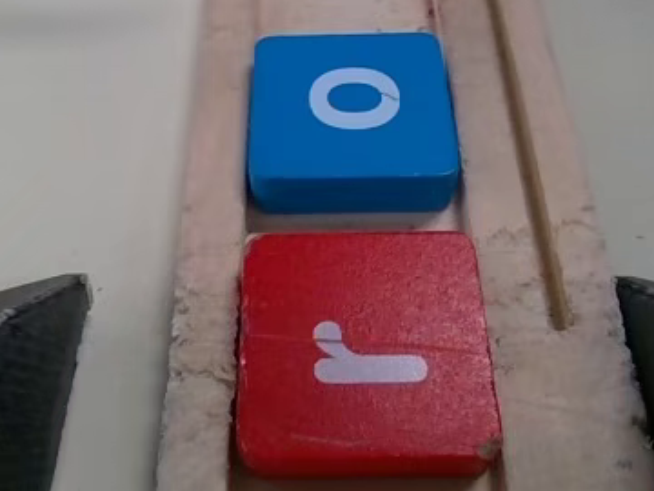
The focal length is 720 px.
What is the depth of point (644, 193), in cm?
10.9
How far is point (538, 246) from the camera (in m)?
0.104
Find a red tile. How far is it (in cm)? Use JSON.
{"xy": [366, 366], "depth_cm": 8.9}
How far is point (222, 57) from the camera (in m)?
0.129
